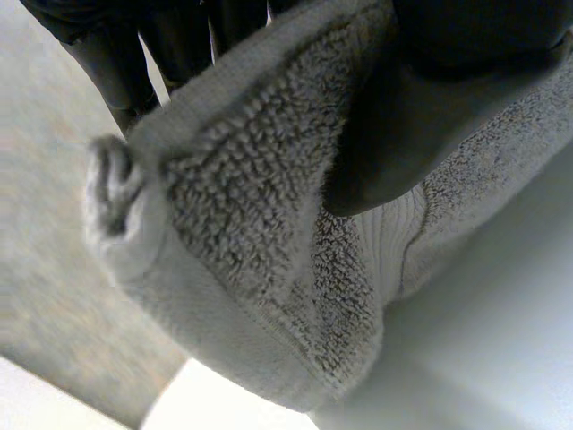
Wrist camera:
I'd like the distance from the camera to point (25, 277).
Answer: 52.4 cm
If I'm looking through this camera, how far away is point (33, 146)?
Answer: 51.9 cm
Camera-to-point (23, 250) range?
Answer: 52.1 cm
